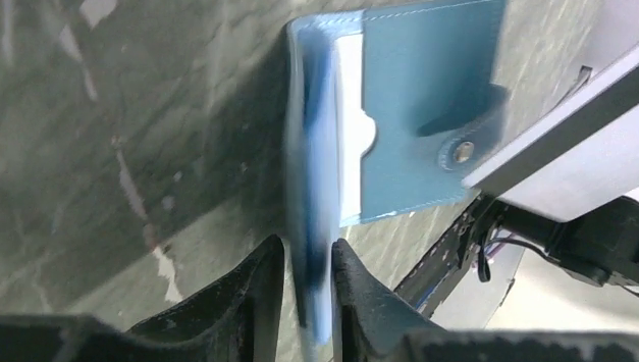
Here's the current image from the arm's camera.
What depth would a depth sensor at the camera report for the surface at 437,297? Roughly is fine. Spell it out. Forty-five centimetres.
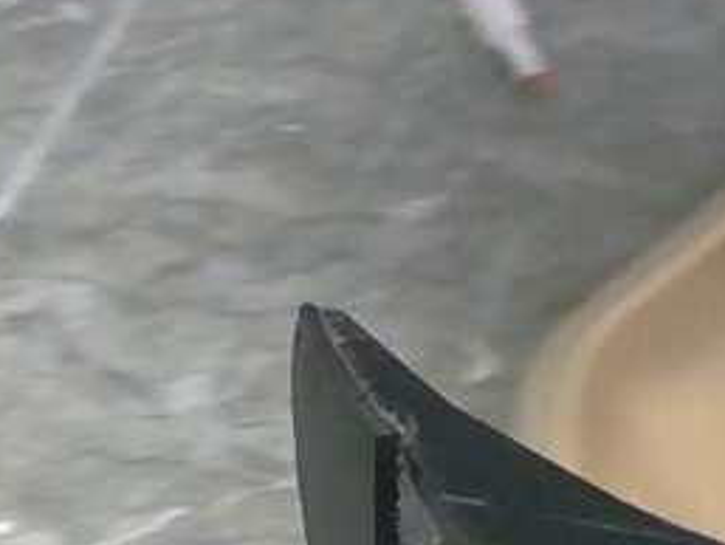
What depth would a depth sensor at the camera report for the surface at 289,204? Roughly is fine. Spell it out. Thirty-three centimetres.
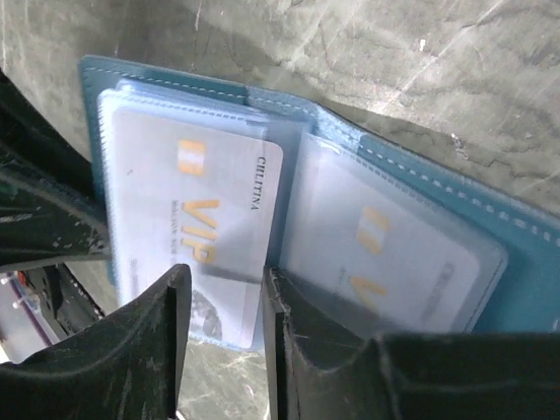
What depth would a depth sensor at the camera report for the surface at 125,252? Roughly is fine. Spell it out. Fifteen centimetres.
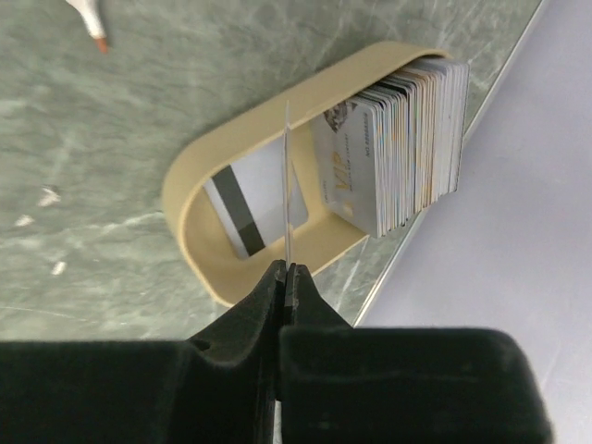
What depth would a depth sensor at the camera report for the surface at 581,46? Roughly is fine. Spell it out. Thirty-three centimetres.
